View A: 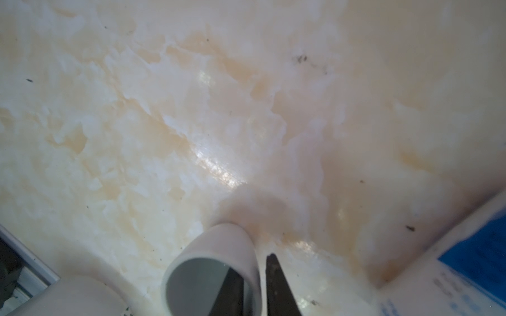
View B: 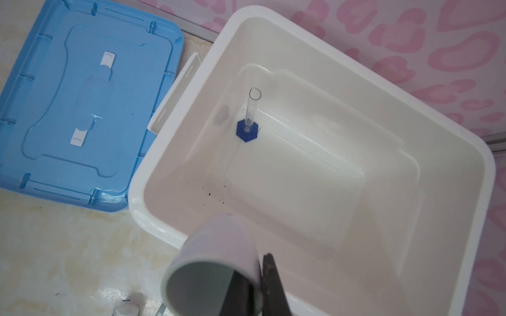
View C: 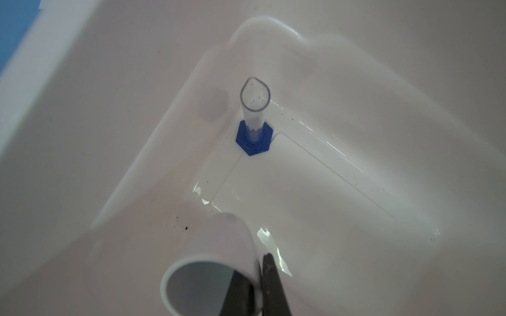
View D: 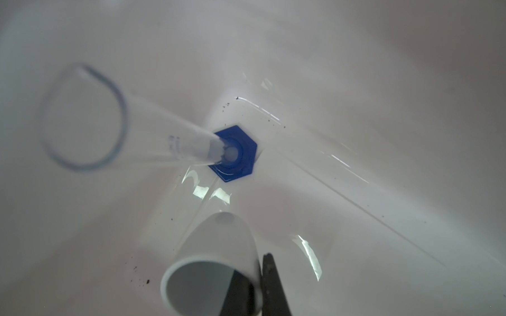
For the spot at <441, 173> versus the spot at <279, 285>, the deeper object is the spot at <441, 173>.
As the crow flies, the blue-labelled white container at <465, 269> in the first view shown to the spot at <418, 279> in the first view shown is 0.017 metres.
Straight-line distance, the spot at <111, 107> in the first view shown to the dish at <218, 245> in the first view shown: 0.102 metres.
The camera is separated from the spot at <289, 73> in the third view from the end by 0.248 metres.
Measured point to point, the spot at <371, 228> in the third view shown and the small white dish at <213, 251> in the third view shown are 0.214 metres apart.
